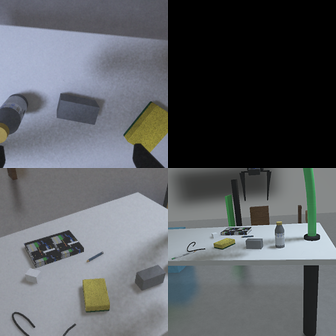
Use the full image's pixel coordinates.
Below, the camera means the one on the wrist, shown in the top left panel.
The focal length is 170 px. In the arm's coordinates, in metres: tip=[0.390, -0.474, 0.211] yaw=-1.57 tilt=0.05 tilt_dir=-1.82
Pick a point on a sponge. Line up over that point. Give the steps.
Sponge: at (150, 127)
Where the gripper would land: (61, 79)
Offset right in the image ≈ 0.205 m
Offset up in the image ≈ -0.114 m
Image right, in the arm's axes = (cos(yaw), sin(yaw)) = (cos(-1.57), sin(-1.57)) = (0.001, -1.000)
Image up, in the arm's axes = (-sin(yaw), cos(yaw)) = (1.000, 0.001)
Move = offset right × image right + offset up × image up = 0.205 × (0.001, -1.000) + (-0.114) × (1.000, 0.001) = (-0.114, -0.205) m
New position = tip + move = (0.390, -0.474) + (-0.114, -0.205) = (0.276, -0.679) m
Length of the move = √((-0.114)² + (-0.205)²) = 0.235 m
Already lined up (within 0.02 m)? 0.235 ≥ 0.02, so no
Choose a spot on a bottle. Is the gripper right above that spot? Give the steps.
Bottle: at (8, 118)
Where the gripper would land: (61, 79)
Offset right in the image ≈ -0.095 m
Offset up in the image ≈ -0.039 m
Image right, in the arm's axes = (cos(yaw), sin(yaw)) = (cos(-1.57), sin(-1.57)) = (0.001, -1.000)
Image up, in the arm's axes = (-sin(yaw), cos(yaw)) = (1.000, 0.001)
Move = offset right × image right + offset up × image up = -0.095 × (0.001, -1.000) + (-0.039) × (1.000, 0.001) = (-0.039, 0.095) m
New position = tip + move = (0.390, -0.474) + (-0.039, 0.095) = (0.351, -0.379) m
Length of the move = √((-0.039)² + 0.095²) = 0.103 m
Lined up (within 0.02 m)? 0.103 ≥ 0.02, so no
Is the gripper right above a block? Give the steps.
Block: at (77, 109)
Where the gripper would land: (61, 79)
Offset right in the image ≈ 0.032 m
Offset up in the image ≈ -0.054 m
Image right, in the arm's axes = (cos(yaw), sin(yaw)) = (cos(-1.57), sin(-1.57)) = (0.001, -1.000)
Image up, in the arm's axes = (-sin(yaw), cos(yaw)) = (1.000, 0.001)
Move = offset right × image right + offset up × image up = 0.032 × (0.001, -1.000) + (-0.054) × (1.000, 0.001) = (-0.054, -0.032) m
New position = tip + move = (0.390, -0.474) + (-0.054, -0.032) = (0.336, -0.506) m
Length of the move = √((-0.054)² + (-0.032)²) = 0.063 m
Lined up (within 0.02 m)? 0.063 ≥ 0.02, so no
